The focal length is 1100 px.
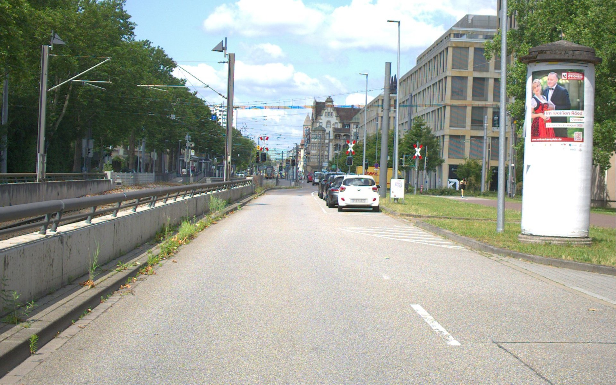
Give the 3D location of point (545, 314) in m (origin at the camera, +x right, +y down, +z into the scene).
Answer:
(2.79, 1.45, 12.81)

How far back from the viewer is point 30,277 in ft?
35.5

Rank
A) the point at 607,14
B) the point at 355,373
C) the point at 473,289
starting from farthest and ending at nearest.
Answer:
the point at 607,14, the point at 473,289, the point at 355,373

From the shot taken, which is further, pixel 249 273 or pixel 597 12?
pixel 597 12

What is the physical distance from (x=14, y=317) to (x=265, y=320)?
2.98m

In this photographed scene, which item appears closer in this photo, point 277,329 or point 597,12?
point 277,329

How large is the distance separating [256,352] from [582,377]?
2827mm

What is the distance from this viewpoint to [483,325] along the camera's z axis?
11.8 meters

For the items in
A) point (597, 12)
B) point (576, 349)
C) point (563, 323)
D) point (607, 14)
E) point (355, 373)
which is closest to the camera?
point (355, 373)

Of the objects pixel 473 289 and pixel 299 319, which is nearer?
pixel 299 319

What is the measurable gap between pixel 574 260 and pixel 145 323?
411 inches

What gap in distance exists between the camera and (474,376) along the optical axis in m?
8.80

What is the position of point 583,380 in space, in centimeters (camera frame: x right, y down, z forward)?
(219, 151, 868)

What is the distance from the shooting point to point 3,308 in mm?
9819

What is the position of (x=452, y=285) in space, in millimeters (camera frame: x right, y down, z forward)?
(2140, 1401, 16029)

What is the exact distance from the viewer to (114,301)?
42.6ft

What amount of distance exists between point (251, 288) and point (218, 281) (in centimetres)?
102

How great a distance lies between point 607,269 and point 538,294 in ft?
13.9

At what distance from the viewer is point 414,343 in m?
10.4

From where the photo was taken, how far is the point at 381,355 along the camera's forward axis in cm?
970

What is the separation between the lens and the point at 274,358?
30.6 feet

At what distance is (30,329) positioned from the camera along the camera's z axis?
985 cm

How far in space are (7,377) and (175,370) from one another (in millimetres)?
1328
